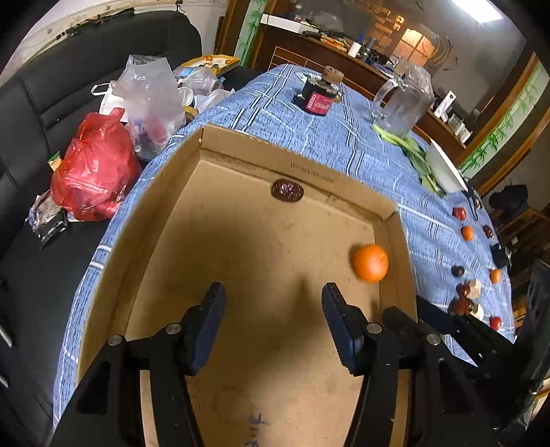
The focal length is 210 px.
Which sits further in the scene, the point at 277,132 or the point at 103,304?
the point at 277,132

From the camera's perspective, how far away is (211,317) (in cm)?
8.8

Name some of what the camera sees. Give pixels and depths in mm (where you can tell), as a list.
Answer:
- black sofa (31,103)
- dark date (287,190): 179 mm
- clear bag (151,100)
- red bag (93,169)
- orange (370,263): 162 mm
- cardboard box (241,144): 162 mm

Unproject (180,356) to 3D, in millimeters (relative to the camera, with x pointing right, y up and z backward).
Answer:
(-34, -46, -62)

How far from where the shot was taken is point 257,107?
0.801 ft

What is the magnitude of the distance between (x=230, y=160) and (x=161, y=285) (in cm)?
11.6

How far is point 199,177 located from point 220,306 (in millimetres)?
111

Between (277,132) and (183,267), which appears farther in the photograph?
(277,132)

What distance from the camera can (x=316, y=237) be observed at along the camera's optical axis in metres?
0.177

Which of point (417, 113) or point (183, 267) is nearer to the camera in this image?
point (183, 267)

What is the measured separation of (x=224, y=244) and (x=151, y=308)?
6.9 cm

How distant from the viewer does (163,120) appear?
464 millimetres

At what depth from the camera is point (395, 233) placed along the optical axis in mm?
180

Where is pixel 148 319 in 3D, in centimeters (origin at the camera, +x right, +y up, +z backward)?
(-7.8, -5.5, -10.6)

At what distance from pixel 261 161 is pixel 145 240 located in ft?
0.366

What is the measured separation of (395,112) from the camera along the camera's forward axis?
0.337 meters

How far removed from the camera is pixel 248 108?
23.6 centimetres

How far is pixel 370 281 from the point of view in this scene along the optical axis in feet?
0.549
